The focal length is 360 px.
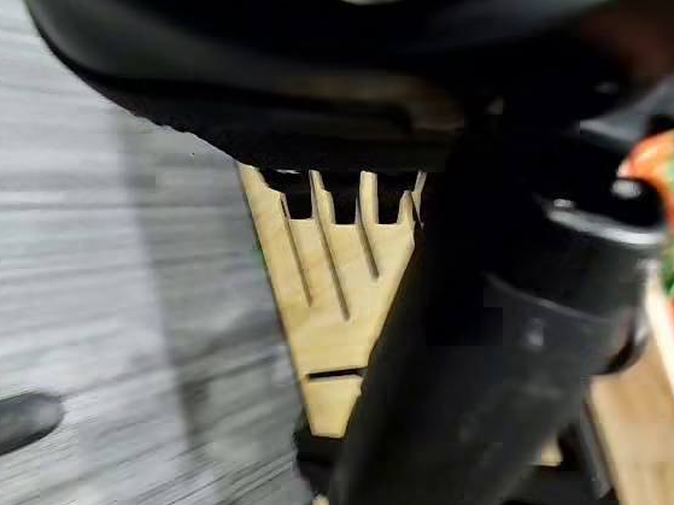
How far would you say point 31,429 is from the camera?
525 mm

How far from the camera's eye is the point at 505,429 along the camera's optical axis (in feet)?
0.190

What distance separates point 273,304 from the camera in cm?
77.8

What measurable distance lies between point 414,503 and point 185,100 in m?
0.085

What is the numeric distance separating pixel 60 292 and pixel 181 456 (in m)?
0.321

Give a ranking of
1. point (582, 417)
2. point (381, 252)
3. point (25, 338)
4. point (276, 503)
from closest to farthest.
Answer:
1. point (582, 417)
2. point (381, 252)
3. point (25, 338)
4. point (276, 503)

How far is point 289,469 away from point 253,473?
70 mm

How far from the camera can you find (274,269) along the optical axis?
711mm

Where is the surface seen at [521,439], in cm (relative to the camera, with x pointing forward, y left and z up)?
(5.9, -3.1, -3.2)

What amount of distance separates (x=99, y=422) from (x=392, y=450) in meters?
0.658

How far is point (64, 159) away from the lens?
0.665 metres

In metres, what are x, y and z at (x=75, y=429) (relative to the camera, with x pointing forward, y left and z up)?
(0.554, 0.378, -0.258)

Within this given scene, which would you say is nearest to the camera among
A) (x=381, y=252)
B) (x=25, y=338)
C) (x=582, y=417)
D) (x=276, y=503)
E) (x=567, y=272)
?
(x=567, y=272)

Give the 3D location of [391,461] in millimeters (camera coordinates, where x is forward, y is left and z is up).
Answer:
(70, -11, -41)

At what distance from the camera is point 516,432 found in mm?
58

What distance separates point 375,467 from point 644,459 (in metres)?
0.295

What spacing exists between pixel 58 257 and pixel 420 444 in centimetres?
71.0

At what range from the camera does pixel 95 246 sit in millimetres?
646

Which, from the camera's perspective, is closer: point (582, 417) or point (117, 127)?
point (582, 417)

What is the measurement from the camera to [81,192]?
662 millimetres

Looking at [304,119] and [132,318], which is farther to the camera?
[132,318]

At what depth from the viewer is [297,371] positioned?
0.760 metres

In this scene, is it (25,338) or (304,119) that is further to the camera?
(25,338)
